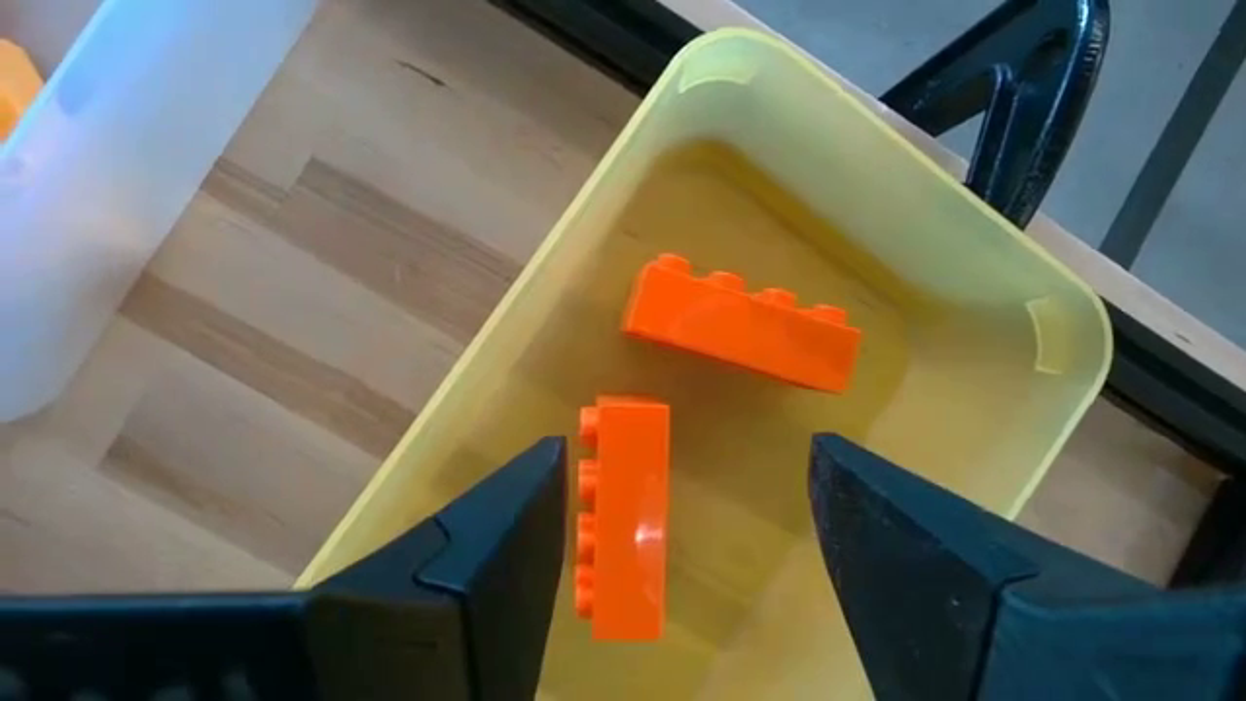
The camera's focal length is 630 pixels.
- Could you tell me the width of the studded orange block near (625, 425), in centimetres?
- Best guess: 2.4 centimetres.
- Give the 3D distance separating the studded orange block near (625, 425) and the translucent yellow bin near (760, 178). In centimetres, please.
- Roughly 9.1 centimetres in a straight line.
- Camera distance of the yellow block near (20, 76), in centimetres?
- The yellow block near (20, 76) sits about 17.8 centimetres away.
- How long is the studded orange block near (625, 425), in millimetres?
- It comes to about 63 millimetres.
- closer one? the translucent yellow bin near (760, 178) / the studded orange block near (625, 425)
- That's the studded orange block.
